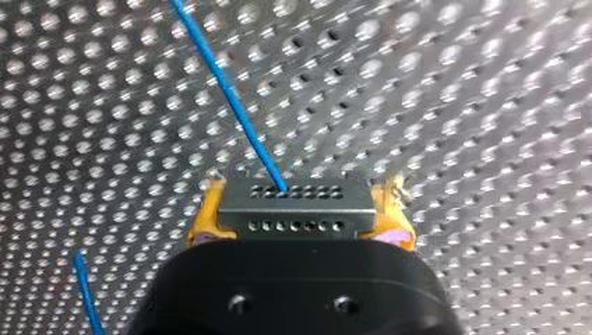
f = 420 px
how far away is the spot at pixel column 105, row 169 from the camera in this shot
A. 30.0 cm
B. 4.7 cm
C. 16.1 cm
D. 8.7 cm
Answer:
A. 30.0 cm
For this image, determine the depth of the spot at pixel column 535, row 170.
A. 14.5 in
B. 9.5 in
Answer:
B. 9.5 in
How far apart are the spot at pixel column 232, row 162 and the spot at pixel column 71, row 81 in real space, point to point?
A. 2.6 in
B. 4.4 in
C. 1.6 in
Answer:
B. 4.4 in
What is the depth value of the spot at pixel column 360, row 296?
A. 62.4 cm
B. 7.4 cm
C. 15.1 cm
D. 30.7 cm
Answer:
B. 7.4 cm
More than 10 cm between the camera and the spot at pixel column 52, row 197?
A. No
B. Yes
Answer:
B. Yes
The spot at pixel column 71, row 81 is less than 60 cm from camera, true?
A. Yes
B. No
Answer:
A. Yes
